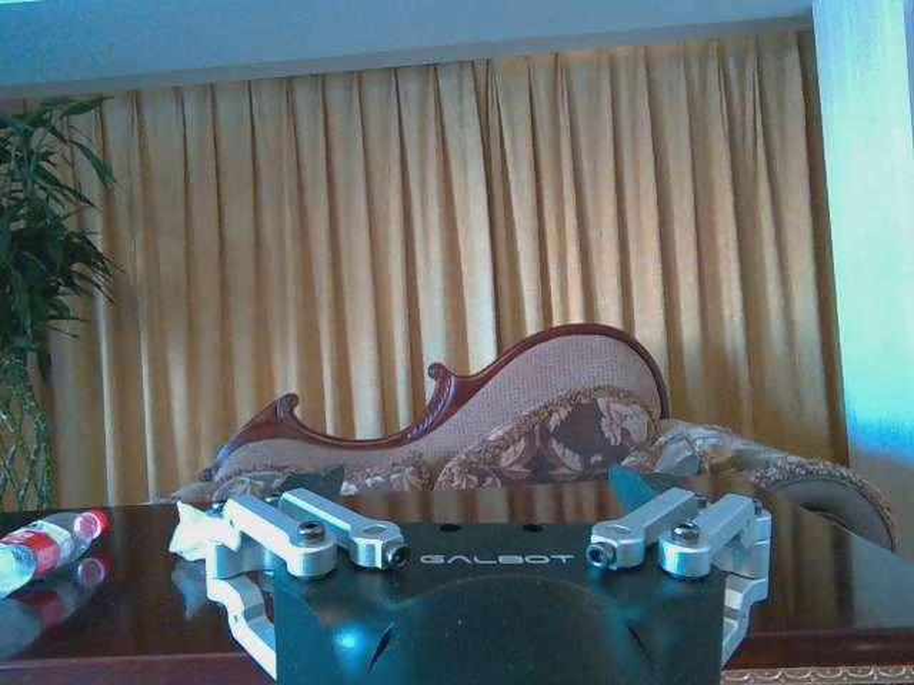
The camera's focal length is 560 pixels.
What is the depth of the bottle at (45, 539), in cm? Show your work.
Real span ≈ 5.7 cm
Opposite edges: (36, 521), (59, 567)
Span in pixels = √((59 − 36)² + (567 − 521)²) = 51 px
Depth = focal length × real span / span in pixels = 560 × 5.7 / 51 = 62.6 cm
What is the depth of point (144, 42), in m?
2.151
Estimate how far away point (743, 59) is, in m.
2.581
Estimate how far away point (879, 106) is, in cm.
184.7
